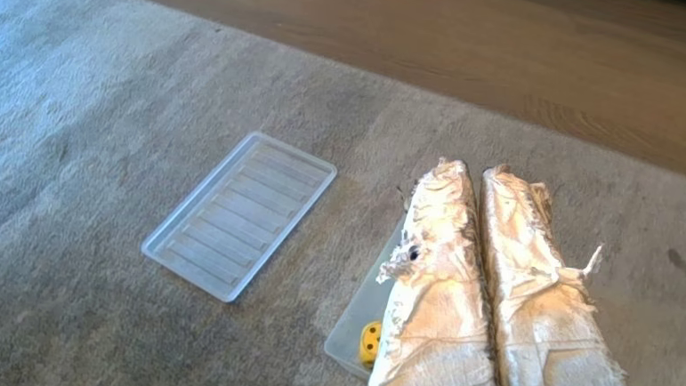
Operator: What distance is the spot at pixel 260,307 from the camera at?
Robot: 81.1 cm
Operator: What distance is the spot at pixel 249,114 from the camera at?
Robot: 104.8 cm
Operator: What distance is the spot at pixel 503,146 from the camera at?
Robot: 90.6 cm
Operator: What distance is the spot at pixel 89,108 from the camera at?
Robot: 113.0 cm
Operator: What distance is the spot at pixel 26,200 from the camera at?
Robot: 101.4 cm
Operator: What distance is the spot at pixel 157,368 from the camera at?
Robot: 78.6 cm
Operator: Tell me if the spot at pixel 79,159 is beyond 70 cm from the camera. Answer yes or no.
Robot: Yes
